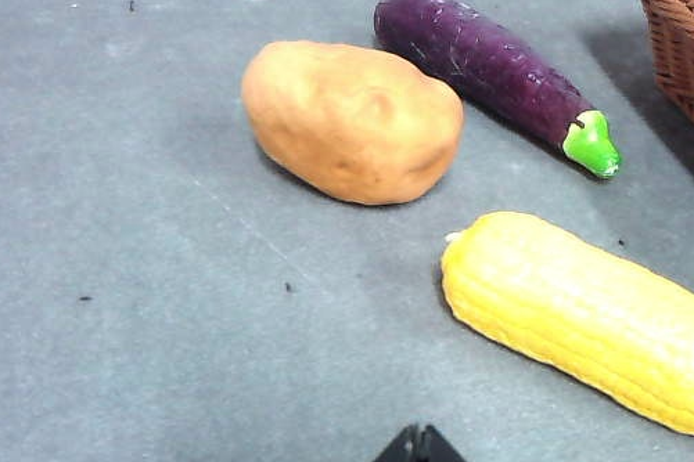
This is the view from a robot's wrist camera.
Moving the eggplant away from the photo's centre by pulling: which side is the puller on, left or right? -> right
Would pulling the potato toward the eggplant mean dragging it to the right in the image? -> yes
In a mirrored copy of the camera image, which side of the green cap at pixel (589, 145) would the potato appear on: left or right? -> right
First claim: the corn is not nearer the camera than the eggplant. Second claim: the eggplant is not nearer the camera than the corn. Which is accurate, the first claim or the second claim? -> the second claim
